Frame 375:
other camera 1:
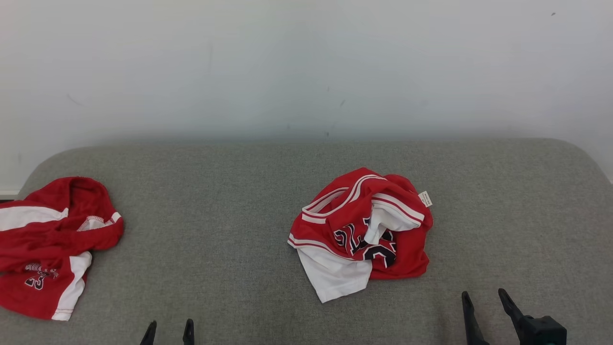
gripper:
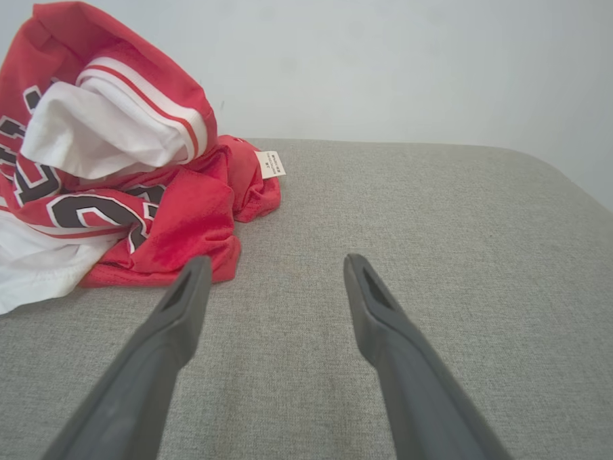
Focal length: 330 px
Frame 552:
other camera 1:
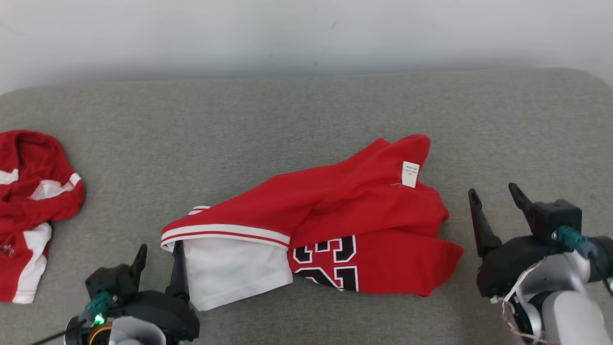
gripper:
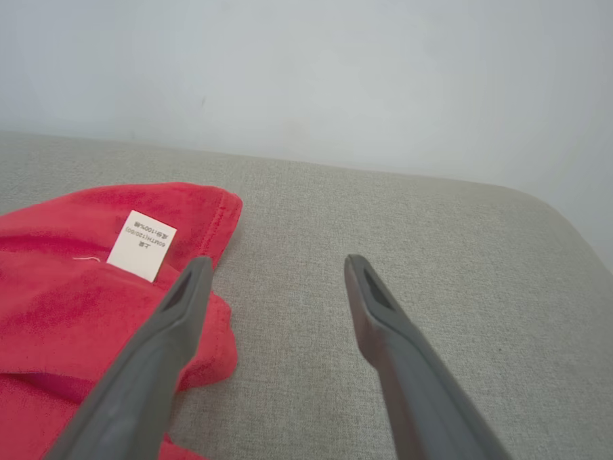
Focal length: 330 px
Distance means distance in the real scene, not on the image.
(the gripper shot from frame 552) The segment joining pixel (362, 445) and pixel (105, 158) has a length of 36 cm.
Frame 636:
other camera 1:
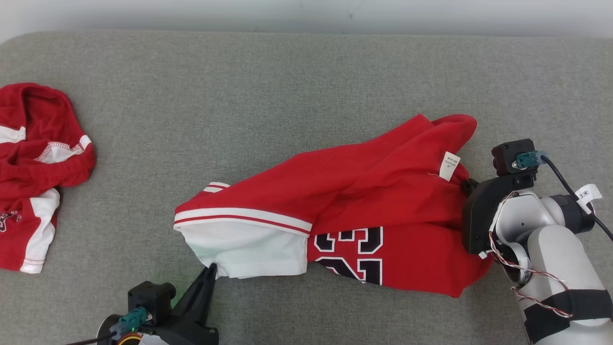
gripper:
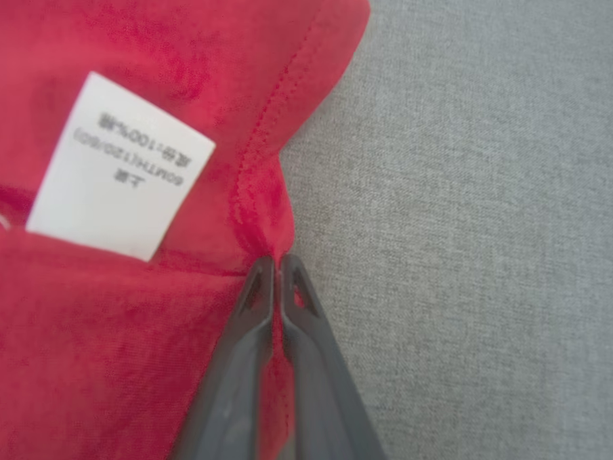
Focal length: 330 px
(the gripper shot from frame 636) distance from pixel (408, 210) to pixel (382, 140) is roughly 3 cm
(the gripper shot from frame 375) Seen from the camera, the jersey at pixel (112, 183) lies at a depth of 22 cm.
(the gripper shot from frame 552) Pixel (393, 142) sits 53 cm from the camera.
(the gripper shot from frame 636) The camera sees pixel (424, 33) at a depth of 15 cm.
